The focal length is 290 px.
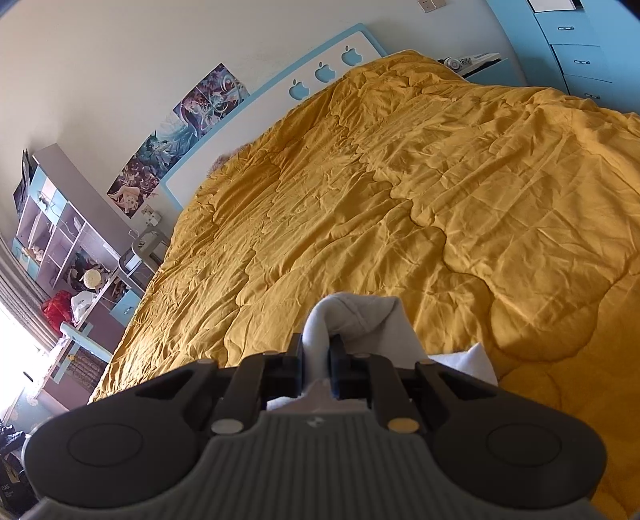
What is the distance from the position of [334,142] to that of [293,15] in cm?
91.1

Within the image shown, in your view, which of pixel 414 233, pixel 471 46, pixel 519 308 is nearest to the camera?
pixel 519 308

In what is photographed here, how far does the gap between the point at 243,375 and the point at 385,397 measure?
1.60 inches

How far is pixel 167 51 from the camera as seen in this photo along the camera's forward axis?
4.126 ft

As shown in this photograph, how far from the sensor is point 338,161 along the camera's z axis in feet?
3.002

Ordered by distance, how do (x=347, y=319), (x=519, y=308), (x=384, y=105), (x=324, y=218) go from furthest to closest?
(x=384, y=105) > (x=324, y=218) > (x=519, y=308) > (x=347, y=319)

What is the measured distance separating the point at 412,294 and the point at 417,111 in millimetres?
719

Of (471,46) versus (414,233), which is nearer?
(414,233)

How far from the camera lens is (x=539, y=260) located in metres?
0.203

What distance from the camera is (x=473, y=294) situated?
0.762 ft

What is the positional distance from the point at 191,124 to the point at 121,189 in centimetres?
73.5

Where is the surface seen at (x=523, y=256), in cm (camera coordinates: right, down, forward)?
(18.2, -1.1, 21.8)

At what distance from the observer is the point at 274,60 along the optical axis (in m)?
1.342

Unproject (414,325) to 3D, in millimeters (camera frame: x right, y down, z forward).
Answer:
(89, 50, 258)

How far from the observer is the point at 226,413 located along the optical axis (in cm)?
6.1

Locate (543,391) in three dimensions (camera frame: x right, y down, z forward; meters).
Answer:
(0.143, 0.077, 0.136)

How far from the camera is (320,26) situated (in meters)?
1.225

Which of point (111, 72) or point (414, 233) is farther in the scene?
point (111, 72)

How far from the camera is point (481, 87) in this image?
623 mm

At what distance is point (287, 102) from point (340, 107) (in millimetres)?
430

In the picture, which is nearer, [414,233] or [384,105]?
[414,233]

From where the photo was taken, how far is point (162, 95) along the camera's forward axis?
1.417 meters

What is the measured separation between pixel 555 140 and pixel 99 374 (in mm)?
3145
